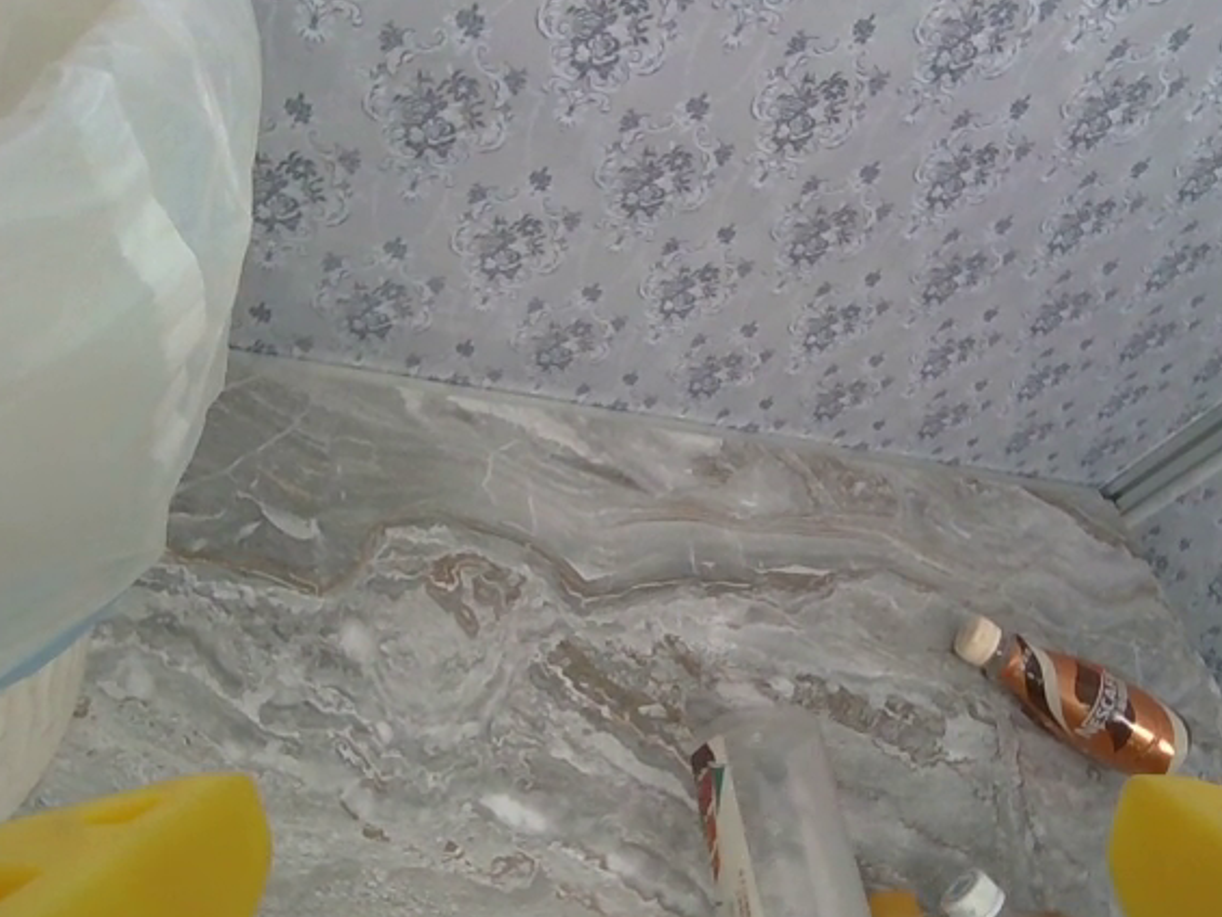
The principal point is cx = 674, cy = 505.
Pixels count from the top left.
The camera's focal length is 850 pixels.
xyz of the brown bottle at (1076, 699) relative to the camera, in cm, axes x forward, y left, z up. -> (57.4, -27.3, -13.2)
